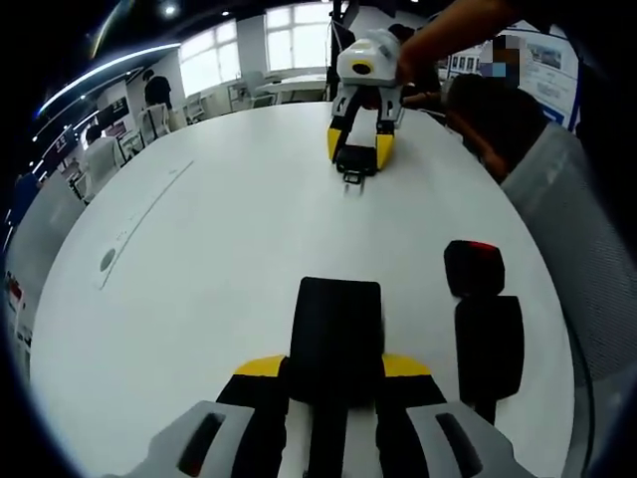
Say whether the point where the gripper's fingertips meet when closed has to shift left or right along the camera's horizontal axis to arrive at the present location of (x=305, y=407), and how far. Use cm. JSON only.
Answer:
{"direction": "left", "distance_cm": 1.9}

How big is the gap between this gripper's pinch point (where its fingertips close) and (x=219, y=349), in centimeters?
8.9

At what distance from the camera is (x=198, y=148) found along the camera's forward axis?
1.291 feet

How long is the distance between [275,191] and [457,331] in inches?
9.49

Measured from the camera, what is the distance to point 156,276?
6.75 inches

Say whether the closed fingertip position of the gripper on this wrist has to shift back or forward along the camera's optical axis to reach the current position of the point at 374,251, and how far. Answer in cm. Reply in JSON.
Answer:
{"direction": "forward", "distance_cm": 7.0}

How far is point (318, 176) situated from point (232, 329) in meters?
0.21

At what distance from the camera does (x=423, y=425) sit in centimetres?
4.6

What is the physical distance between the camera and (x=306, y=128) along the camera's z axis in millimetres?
397

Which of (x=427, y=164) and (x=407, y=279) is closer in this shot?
(x=407, y=279)

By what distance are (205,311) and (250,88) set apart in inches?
95.80

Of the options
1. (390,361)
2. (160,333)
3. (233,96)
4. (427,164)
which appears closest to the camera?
(390,361)

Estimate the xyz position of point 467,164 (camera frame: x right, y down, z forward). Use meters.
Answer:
(0.259, -0.174, 0.309)

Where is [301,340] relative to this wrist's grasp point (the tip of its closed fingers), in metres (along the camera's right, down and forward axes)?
(-0.018, -0.016, -0.015)

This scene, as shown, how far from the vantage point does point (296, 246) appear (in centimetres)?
19.1

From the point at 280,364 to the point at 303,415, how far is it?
0.161ft

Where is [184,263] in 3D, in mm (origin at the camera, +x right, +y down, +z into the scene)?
(-151, 7, 182)

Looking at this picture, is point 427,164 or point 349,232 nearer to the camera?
point 349,232

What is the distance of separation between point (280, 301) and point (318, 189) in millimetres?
147

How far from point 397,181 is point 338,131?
0.11 meters

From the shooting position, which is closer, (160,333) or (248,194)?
(160,333)

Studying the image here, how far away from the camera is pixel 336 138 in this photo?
257 millimetres

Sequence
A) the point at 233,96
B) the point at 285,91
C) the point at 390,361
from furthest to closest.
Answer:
the point at 233,96 → the point at 285,91 → the point at 390,361

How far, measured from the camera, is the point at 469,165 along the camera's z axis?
309 mm

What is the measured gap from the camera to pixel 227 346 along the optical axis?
0.440 feet

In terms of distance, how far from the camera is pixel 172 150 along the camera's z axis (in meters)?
0.44

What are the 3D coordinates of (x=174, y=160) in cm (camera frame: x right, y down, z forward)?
(-38.2, -23.6, 37.4)
